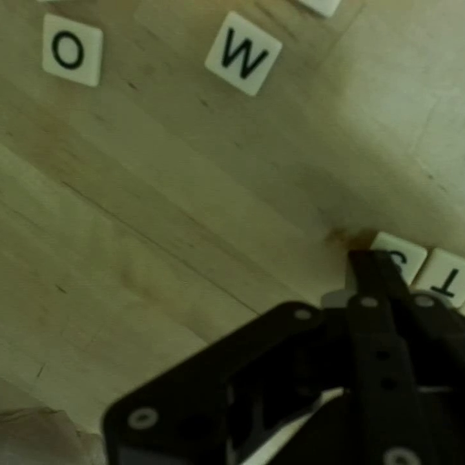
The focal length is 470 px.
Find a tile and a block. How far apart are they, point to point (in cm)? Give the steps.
Tile: at (450, 275), depth ~ 17.0 cm
Block: at (243, 52), depth ~ 14.6 cm
Gap across the image ~ 10.1 cm
Depth gap = 17.0 - 14.6 = 2.4 cm
Distance = sqrt(gap across the image**2 + depth gap**2) = sqrt(10.1**2 + 2.4**2) = 10.4 cm
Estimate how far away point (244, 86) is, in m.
0.150
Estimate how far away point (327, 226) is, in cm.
17.2
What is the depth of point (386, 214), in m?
0.167
